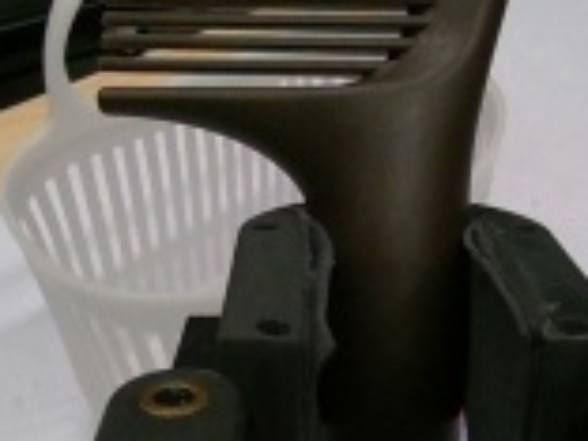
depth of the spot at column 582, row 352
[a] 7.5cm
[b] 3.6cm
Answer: [a]
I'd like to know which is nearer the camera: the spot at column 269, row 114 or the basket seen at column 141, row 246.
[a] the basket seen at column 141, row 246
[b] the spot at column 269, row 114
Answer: [b]
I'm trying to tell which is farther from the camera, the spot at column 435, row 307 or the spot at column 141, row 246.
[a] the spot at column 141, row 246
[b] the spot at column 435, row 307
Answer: [a]
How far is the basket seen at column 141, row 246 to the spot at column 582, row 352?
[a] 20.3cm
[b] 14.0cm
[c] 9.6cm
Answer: [a]
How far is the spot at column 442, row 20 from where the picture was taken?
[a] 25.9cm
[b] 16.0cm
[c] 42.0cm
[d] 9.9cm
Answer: [d]
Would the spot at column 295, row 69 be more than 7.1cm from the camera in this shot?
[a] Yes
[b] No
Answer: [a]
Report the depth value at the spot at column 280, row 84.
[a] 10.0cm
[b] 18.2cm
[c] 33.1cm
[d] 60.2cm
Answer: [a]
